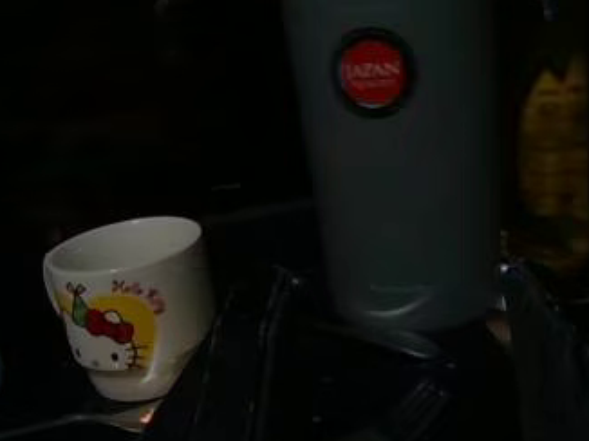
grip width for the small white cup located at (130,290): 78 mm
the fork located at (387,438) distance from viewpoint: 344 mm
